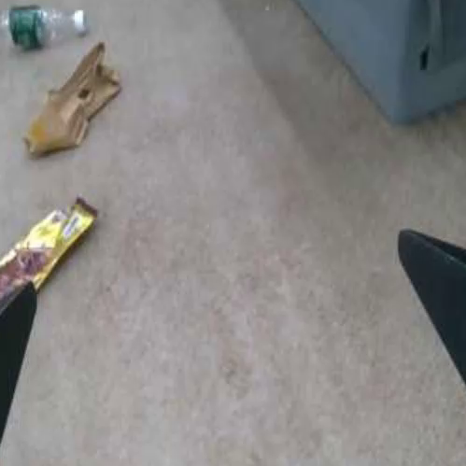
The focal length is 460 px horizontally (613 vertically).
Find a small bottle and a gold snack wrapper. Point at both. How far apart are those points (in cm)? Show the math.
Small bottle: pixel (35, 27), depth: about 89.0 cm
Gold snack wrapper: pixel (33, 259), depth: about 58.2 cm
Difference across the image: about 31.9 cm
Depth difference = 89.0 - 58.2 = 30.8 cm
Total distance = sqrt(difference across the image^2 + depth difference^2) = sqrt(31.9^2 + 30.8^2) = 44.3 cm
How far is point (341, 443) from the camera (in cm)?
40.6
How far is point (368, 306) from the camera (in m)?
0.474
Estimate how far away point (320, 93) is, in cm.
67.6
